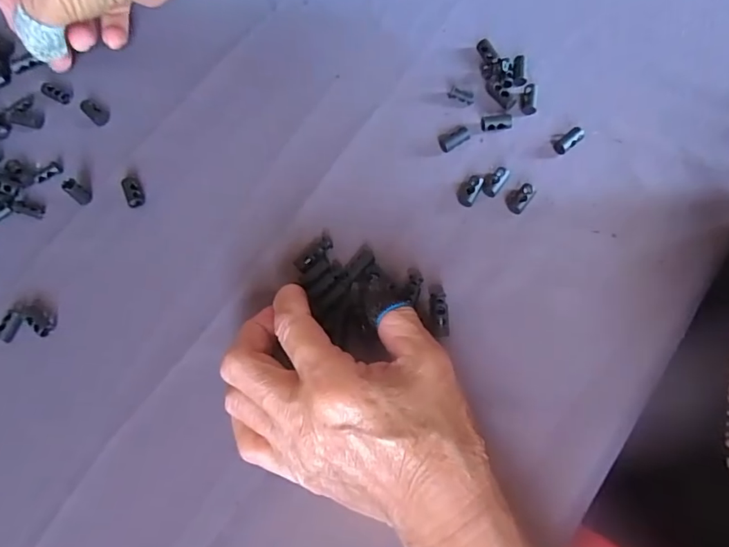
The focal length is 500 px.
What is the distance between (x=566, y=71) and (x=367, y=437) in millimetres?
271

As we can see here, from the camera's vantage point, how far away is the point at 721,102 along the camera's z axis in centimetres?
31.6

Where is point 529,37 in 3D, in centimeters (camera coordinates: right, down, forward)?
(11.1, -15.9, 33.4)

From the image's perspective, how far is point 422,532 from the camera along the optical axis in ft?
0.69

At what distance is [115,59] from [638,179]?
35.6 centimetres

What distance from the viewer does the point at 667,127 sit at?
31.1 centimetres

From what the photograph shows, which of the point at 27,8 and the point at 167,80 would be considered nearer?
the point at 27,8

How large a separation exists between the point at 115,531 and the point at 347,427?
0.469ft

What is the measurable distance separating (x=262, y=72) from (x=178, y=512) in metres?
0.28

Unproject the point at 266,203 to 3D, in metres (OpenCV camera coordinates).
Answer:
(-0.061, -0.044, 0.311)

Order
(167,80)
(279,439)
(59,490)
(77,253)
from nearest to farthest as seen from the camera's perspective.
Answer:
(279,439) < (59,490) < (77,253) < (167,80)

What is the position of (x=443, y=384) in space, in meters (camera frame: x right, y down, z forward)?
(0.035, 0.050, 0.223)

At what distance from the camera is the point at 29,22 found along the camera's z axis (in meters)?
0.29

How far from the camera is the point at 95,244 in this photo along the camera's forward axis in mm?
304

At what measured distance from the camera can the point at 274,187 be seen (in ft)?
1.03

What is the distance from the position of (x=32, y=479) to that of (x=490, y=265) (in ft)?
0.90

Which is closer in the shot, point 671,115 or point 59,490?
point 59,490

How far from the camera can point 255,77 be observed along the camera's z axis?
0.35 metres

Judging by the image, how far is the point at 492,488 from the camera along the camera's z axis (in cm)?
21.0

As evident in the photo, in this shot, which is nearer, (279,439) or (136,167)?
(279,439)

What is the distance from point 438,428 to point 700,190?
0.23m

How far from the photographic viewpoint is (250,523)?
0.25 meters

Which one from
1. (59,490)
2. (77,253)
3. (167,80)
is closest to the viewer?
(59,490)
